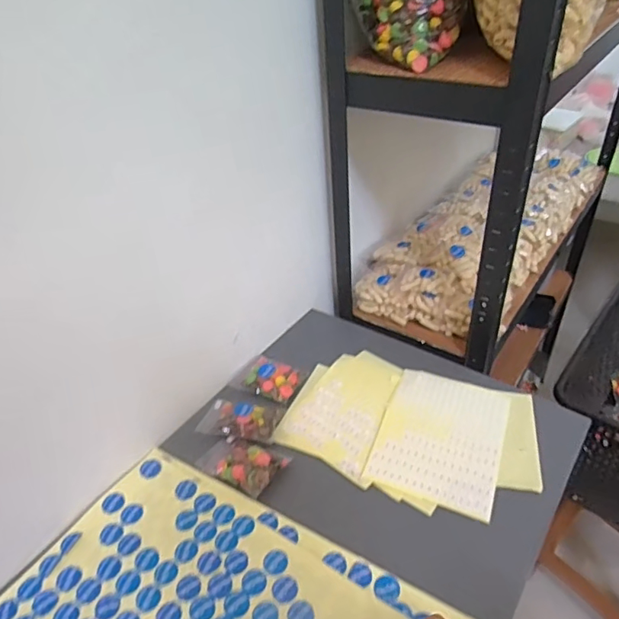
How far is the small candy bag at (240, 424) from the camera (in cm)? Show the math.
Edge pixels: (203, 415), (277, 426)
Actual size ≈ 10.9 cm
Size in the image = √((277 - 203)² + (426 - 415)²) = 75 px
Focal length ≈ 510 px
Depth = focal length · actual size / size in the image = 510 · 10.9 / 75 = 74.1 cm
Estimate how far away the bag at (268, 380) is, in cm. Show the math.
Edge pixels: (239, 370), (297, 391)
Actual size ≈ 9.8 cm
Size in the image = √((297 - 239)² + (391 - 370)²) = 62 px
Depth = focal length · actual size / size in the image = 510 · 9.8 / 62 = 80.6 cm
